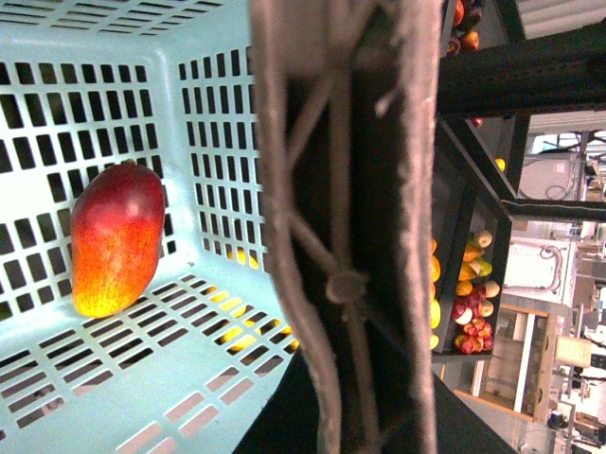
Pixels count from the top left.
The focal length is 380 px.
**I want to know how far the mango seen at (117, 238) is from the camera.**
0.251 m

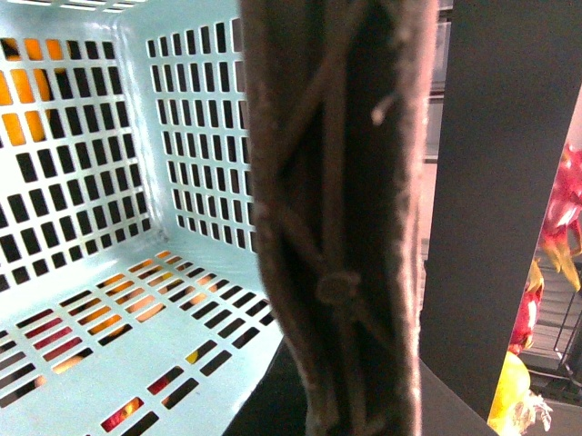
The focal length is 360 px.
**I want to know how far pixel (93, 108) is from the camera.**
0.289 m

